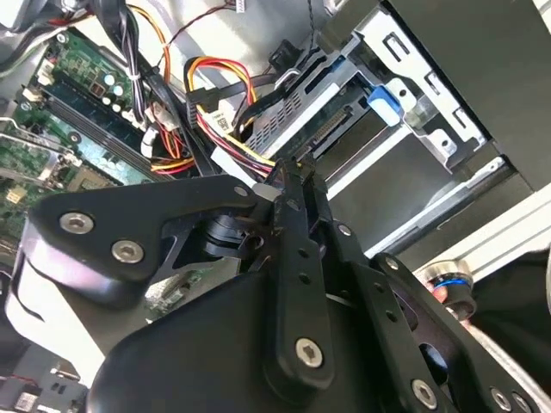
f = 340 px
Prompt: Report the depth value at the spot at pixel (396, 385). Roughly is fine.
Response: Looks like 6 centimetres.

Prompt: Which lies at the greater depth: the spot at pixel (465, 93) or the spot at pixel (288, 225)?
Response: The spot at pixel (465, 93) lies farther out.

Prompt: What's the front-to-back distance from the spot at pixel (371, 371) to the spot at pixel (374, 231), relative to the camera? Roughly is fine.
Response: Close to 16 centimetres.

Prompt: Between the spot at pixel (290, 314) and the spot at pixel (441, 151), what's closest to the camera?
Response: That's the spot at pixel (290, 314).

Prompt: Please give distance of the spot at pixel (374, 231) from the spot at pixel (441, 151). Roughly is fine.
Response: I'd say 8 centimetres.

